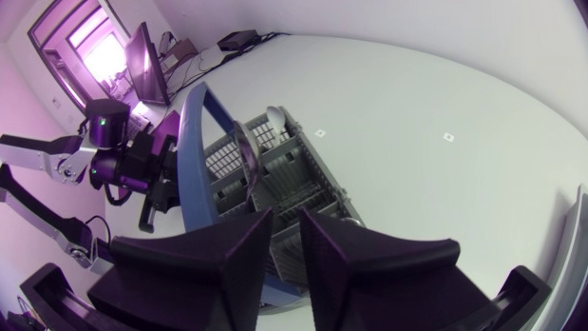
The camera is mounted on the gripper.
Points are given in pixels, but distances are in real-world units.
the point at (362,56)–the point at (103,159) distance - 60.4 cm
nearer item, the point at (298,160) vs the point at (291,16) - The point at (298,160)
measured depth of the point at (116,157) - 22.2 cm
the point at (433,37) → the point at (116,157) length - 69.5 cm
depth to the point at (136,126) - 78.2 cm
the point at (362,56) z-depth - 50.3 cm
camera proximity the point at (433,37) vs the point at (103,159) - The point at (103,159)
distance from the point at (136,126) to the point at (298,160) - 90.0 cm
